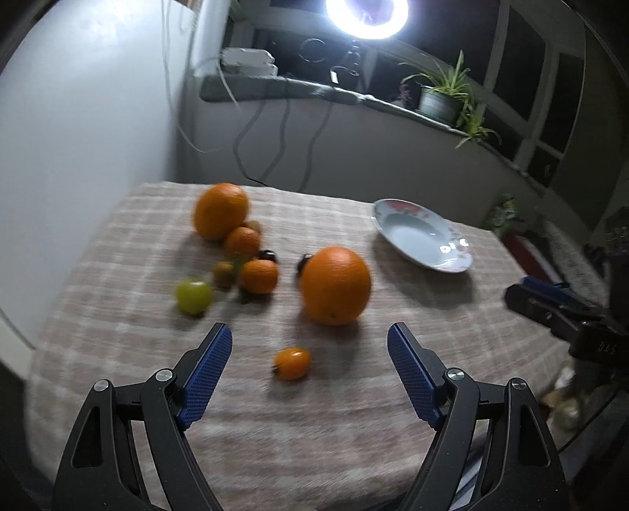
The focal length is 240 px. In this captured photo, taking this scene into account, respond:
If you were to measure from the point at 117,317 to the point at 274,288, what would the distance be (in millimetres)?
162

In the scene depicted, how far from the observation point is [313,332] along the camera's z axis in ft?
0.692

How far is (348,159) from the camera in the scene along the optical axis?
653 mm

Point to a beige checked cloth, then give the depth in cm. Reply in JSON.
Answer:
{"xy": [275, 424], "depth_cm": 14.3}

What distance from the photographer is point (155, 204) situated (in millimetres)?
309

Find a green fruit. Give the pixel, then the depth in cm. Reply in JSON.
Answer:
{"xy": [193, 295], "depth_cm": 19.1}

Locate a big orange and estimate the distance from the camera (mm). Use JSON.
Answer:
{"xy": [335, 285], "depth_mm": 192}

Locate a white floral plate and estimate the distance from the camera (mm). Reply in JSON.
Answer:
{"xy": [423, 235], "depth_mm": 377}

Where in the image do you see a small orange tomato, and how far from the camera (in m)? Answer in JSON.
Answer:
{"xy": [293, 363], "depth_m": 0.167}

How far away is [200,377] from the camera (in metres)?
0.075

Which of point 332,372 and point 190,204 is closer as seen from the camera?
point 332,372

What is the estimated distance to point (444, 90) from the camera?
1.796ft

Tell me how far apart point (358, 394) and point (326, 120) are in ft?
2.041

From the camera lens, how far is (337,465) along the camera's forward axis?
0.409 ft

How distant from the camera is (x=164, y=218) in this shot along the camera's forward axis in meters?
0.289

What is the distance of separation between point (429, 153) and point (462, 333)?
628 mm

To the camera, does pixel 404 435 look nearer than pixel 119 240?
Yes

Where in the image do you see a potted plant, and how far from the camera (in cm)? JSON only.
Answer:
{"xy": [444, 94], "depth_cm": 55.1}

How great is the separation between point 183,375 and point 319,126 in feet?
2.115

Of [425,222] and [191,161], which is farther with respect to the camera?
[191,161]

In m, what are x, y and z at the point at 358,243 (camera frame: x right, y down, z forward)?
(0.068, -0.025, 0.333)

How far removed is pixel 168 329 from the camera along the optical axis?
0.179 metres

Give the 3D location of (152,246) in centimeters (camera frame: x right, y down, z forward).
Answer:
(-19.0, -1.8, 24.8)
